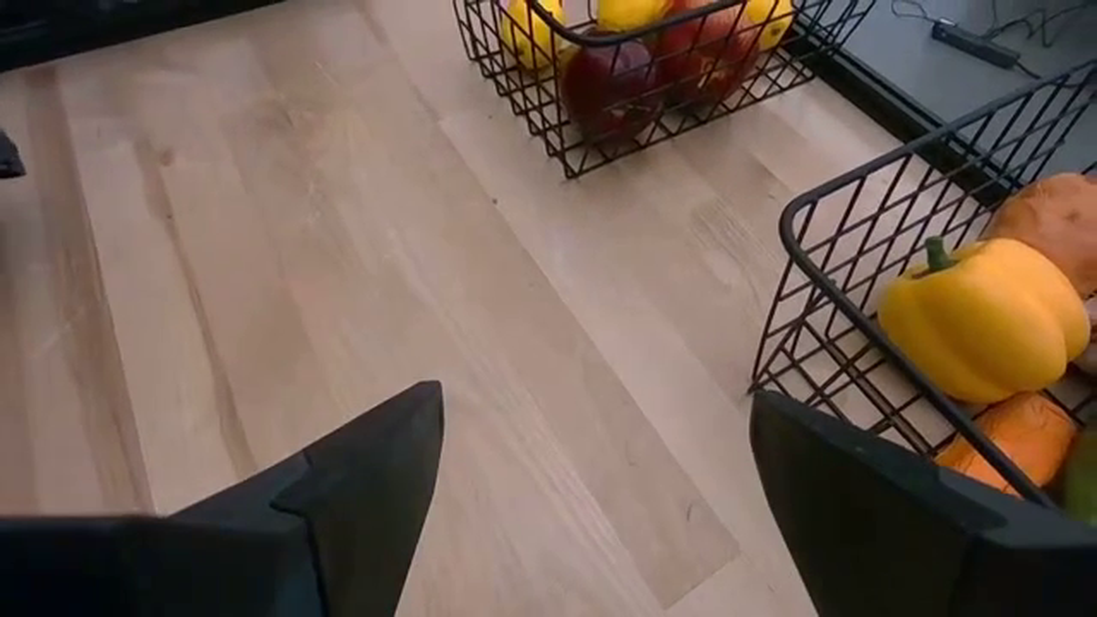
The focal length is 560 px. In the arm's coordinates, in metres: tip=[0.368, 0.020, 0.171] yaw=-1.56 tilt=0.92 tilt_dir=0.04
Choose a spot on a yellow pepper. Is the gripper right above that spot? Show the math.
Yellow pepper: pixel (984, 319)
Where the gripper would land: (590, 553)
Gap right in the picture ≈ 0.194 m
Gap up in the picture ≈ 0.096 m
Picture right, in the arm's axes = (cos(yaw), sin(yaw)) = (cos(-1.56), sin(-1.56)) = (0.011, -1.000)
Picture up, in the arm's axes = (-sin(yaw), cos(yaw)) = (1.000, 0.011)
Move = gap right × picture right + gap up × picture up = 0.194 × (0.011, -1.000) + 0.096 × (1.000, 0.011) = (0.098, -0.193) m
New position = tip + move = (0.368, 0.020) + (0.098, -0.193) = (0.466, -0.173) m
Distance to move = √(0.098² + (-0.193)²) = 0.216 m
Lined up (within 0.02 m)? 0.216 ≥ 0.02, so no
